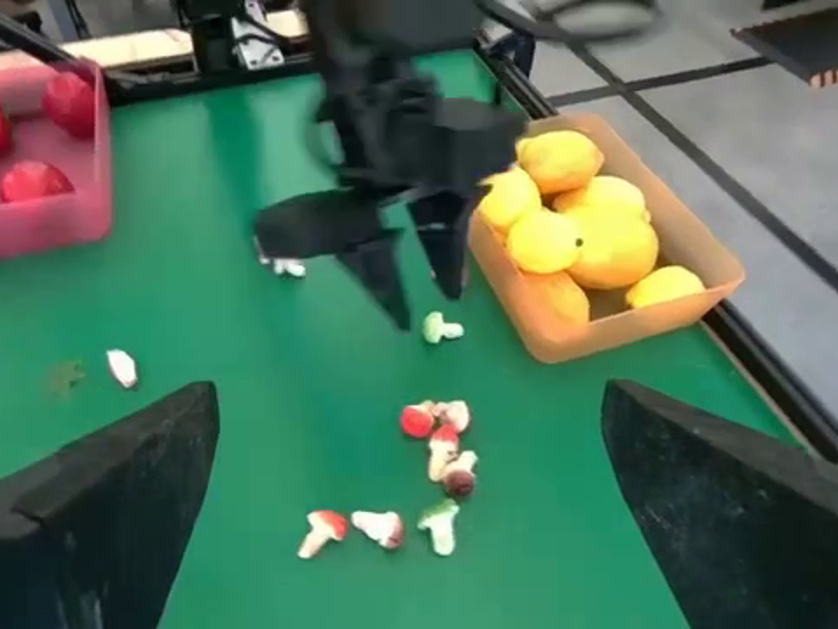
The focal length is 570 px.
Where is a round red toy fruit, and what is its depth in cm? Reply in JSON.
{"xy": [68, 96], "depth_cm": 66.4}
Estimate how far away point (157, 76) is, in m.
0.763
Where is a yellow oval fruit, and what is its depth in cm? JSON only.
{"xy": [669, 282], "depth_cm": 48.7}
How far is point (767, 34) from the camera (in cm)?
259.2
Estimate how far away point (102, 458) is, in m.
0.075
